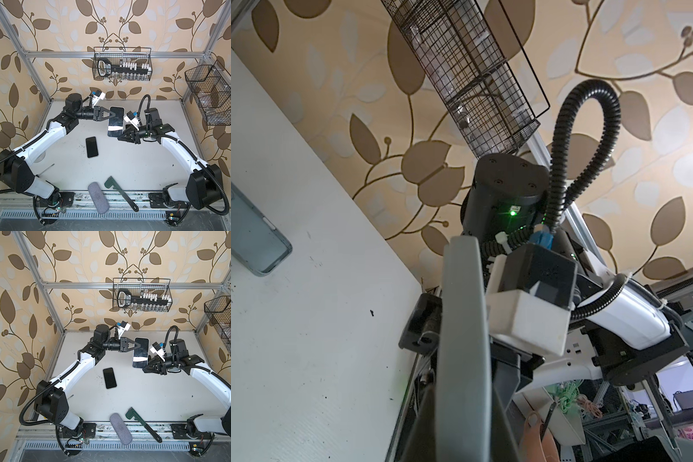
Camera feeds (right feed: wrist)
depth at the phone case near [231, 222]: 15.9 inches
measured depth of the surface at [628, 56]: 21.5 inches
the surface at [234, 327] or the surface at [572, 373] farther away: the surface at [572, 373]
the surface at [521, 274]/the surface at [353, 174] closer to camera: the surface at [521, 274]
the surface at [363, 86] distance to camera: 24.8 inches
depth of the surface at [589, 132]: 23.8 inches
